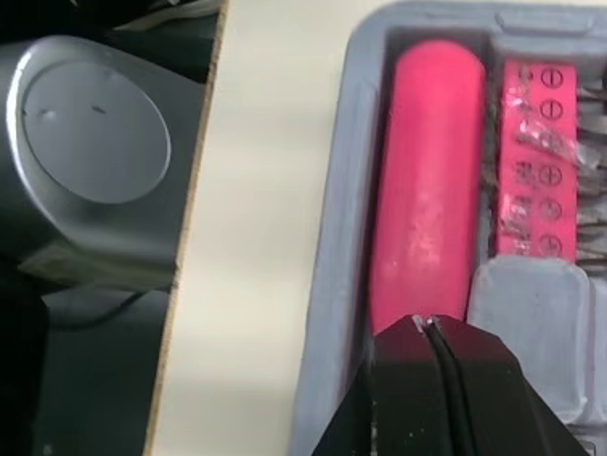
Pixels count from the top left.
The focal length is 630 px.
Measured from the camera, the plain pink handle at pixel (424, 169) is 12.3 centimeters away.
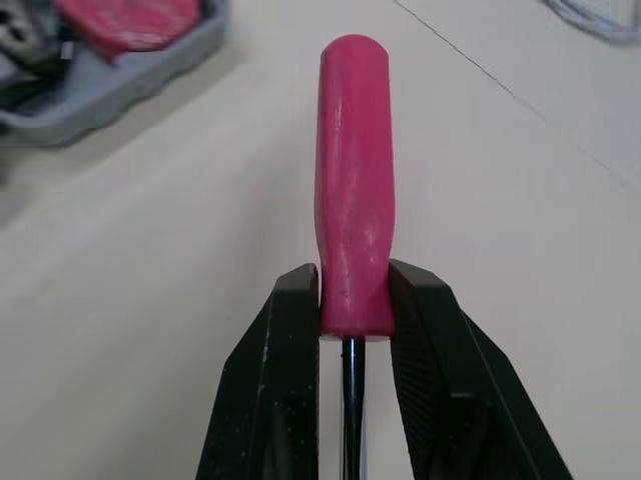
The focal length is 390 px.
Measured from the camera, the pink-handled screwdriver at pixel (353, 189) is 9.9 centimeters away.
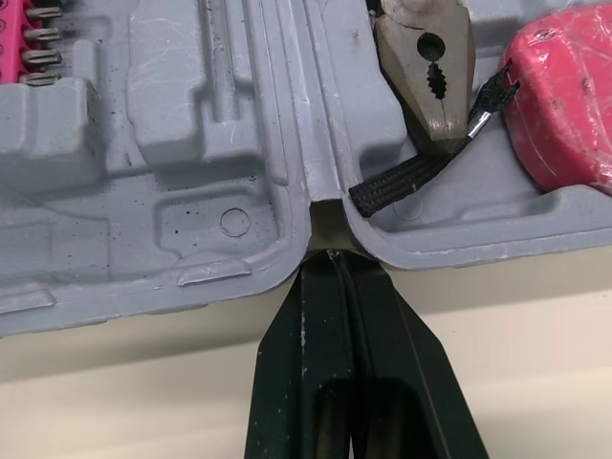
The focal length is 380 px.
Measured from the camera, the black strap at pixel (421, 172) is 9.4 centimeters away.
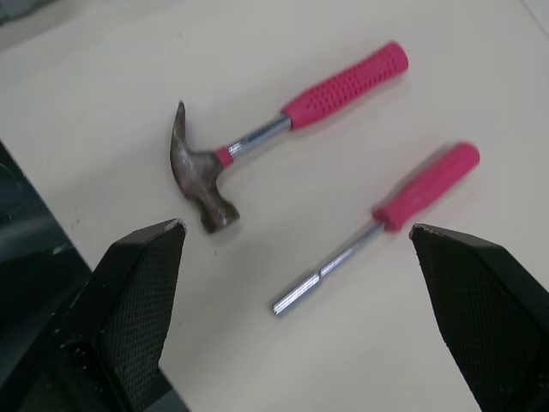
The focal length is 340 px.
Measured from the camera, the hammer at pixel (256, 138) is 18.8 centimeters away.
